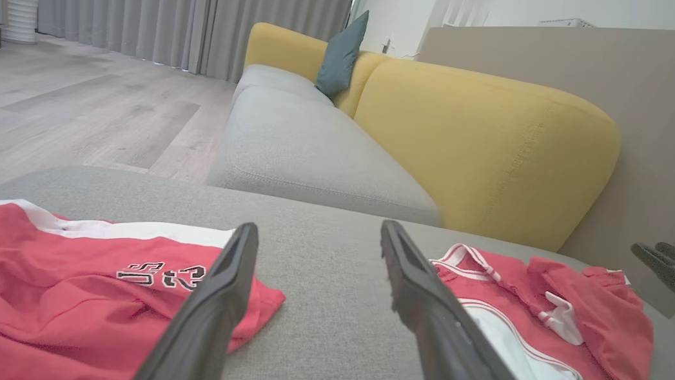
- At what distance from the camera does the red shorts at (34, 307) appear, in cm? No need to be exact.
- roughly 19 centimetres
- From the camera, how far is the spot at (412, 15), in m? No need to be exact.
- roughly 2.02 metres
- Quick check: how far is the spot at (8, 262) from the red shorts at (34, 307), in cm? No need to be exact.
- roughly 4 centimetres
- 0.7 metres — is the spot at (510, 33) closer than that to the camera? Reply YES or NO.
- NO
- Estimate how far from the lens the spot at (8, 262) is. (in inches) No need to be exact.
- roughly 7 inches
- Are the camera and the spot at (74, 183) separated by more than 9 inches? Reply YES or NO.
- YES
